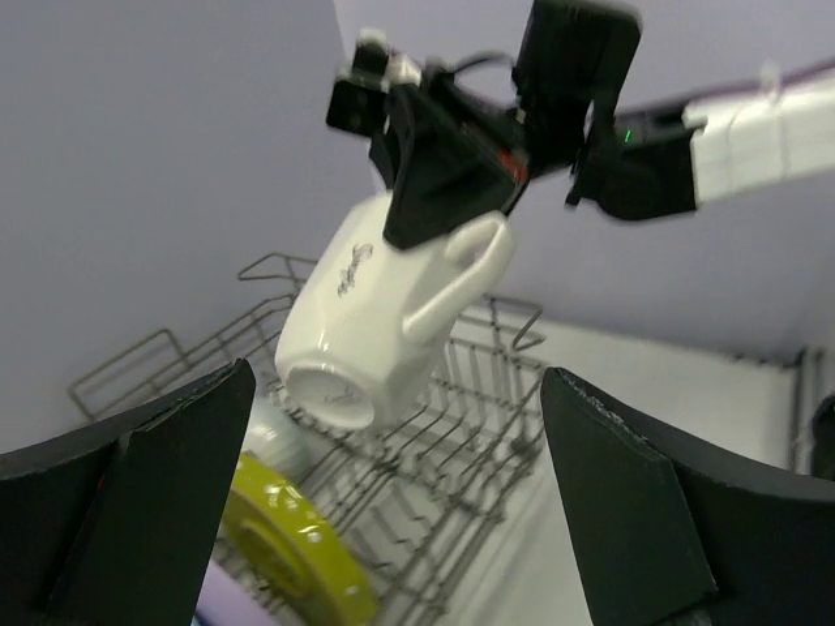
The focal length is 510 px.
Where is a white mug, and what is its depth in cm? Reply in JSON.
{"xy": [375, 312], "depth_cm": 22.8}
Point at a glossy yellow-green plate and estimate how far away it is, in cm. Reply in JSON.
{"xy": [274, 524], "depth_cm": 36.7}
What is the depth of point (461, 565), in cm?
54.4
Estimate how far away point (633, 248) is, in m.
0.764
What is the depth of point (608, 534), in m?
0.099
